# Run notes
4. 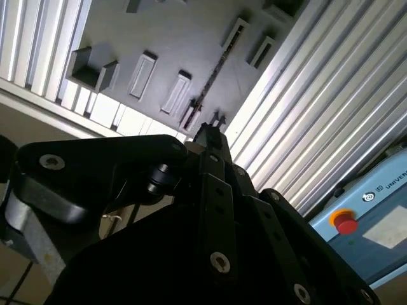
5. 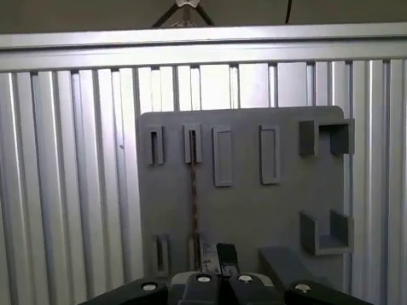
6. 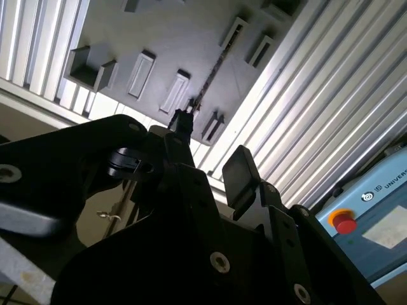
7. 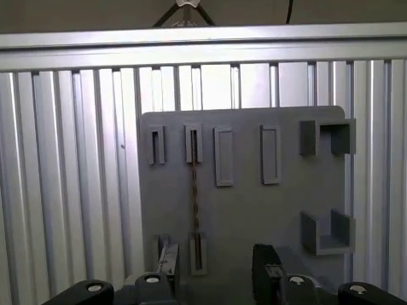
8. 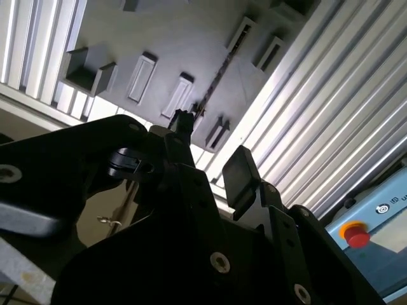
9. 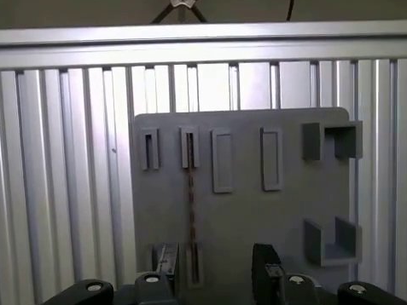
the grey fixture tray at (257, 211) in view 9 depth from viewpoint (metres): 0.322
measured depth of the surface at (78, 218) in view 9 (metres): 0.314
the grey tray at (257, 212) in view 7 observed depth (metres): 0.344
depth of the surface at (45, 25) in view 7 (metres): 1.043
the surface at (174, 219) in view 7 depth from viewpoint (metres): 0.338
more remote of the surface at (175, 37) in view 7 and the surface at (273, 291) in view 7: surface at (175, 37) in view 7
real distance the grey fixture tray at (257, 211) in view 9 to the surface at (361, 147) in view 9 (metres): 0.107
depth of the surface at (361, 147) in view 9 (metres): 0.292
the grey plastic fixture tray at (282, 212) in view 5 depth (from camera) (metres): 0.346
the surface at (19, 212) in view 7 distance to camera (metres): 0.330
